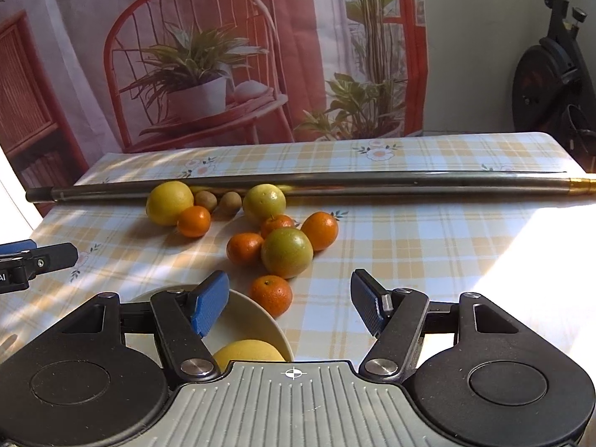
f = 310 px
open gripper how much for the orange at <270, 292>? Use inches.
approx. 1.4in
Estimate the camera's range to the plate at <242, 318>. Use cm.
approx. 24.4cm
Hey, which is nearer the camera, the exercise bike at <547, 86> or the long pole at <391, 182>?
the long pole
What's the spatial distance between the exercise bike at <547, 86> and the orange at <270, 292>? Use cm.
approx. 113.7cm
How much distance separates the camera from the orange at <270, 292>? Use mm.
approx. 246mm
